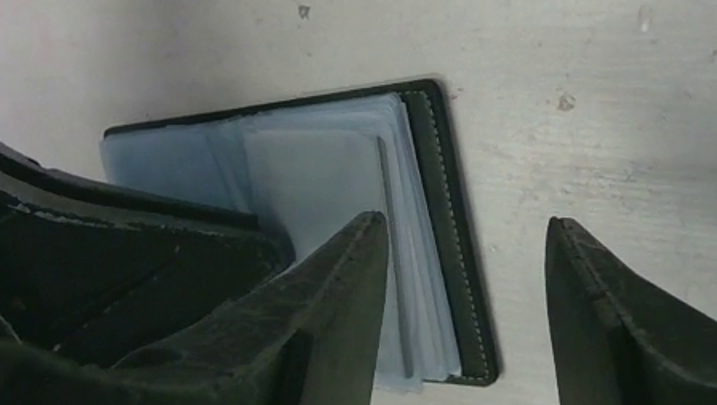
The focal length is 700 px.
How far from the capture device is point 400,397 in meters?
0.265

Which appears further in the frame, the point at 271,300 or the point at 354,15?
the point at 354,15

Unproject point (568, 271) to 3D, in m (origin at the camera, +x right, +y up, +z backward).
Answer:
(0.033, -0.011, -0.107)

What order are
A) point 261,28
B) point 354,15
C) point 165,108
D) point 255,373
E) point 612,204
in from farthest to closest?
point 165,108, point 261,28, point 354,15, point 612,204, point 255,373

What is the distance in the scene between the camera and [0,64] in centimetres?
33.7

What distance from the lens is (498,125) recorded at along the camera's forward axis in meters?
0.205

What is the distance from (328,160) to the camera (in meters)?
0.237

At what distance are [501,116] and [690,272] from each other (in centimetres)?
7.1

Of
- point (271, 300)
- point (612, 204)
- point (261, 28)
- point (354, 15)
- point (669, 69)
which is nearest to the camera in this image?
point (271, 300)

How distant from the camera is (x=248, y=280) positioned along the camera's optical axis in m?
0.250

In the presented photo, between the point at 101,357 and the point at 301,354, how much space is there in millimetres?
170

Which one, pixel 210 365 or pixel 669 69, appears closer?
pixel 210 365

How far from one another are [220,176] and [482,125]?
10.5 centimetres

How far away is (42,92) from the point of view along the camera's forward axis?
326mm

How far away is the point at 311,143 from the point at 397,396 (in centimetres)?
10.0

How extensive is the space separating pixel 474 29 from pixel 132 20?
0.145 metres

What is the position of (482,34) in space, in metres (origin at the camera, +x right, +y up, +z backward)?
(0.036, 0.049, -0.199)

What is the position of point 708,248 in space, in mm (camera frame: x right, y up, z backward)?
(96, -13, -181)

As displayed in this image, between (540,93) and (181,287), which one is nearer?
(540,93)

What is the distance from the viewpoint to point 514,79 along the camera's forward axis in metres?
0.197

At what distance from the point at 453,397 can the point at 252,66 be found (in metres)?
0.137

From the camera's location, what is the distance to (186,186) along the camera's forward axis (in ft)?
0.914

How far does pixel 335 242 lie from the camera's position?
0.125 metres
